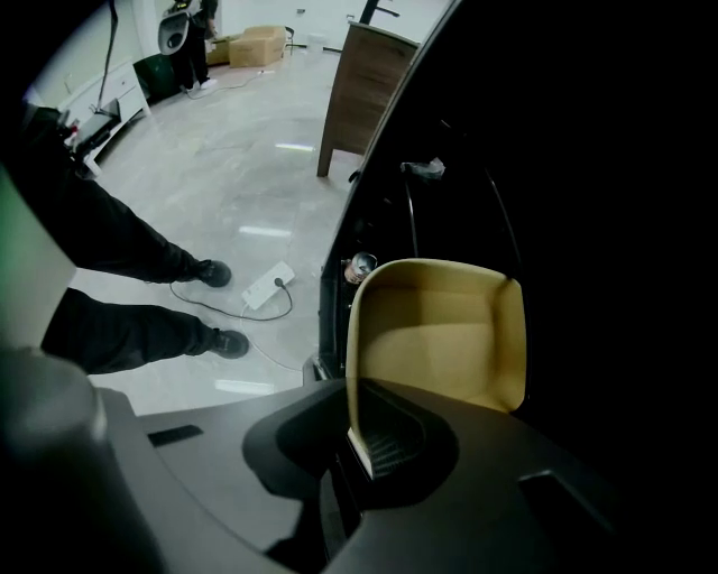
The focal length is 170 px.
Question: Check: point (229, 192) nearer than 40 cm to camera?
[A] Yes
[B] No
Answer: [B] No

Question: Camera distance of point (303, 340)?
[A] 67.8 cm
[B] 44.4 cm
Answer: [A] 67.8 cm

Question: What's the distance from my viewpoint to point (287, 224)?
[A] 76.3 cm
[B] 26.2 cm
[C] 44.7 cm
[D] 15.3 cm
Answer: [A] 76.3 cm

